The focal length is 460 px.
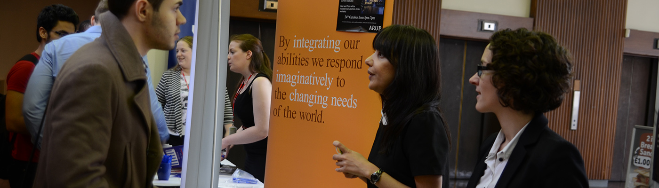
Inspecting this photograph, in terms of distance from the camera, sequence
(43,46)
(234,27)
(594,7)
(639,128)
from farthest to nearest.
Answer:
(594,7) → (234,27) → (639,128) → (43,46)

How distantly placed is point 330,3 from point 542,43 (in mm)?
1260

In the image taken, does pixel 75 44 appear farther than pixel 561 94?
No

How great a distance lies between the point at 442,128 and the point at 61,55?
110cm

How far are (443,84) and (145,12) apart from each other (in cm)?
490

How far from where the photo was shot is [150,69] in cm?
110

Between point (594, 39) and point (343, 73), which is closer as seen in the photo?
point (343, 73)

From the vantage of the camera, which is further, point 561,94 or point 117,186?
point 561,94

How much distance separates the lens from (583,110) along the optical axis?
6.59 metres

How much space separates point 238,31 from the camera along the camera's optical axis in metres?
5.38

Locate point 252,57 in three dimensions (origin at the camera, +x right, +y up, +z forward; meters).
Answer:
(-0.47, 0.22, 2.83)

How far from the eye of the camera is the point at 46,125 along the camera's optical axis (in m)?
0.84

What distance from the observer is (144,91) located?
40.7 inches

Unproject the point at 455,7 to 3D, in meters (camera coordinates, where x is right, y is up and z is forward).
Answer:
(1.64, 1.12, 5.98)

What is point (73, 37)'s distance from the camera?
34.9 inches

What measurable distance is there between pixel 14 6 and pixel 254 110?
6.09 ft

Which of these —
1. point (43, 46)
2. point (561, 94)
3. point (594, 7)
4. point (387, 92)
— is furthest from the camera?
point (594, 7)

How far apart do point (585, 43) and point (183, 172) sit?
6446 mm

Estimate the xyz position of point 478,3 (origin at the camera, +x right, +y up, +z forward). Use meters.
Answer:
(1.95, 1.19, 6.05)

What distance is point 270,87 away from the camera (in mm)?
2758

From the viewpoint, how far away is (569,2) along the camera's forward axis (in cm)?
634

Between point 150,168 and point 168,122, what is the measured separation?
0.70 ft

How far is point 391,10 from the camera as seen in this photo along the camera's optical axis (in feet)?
6.87
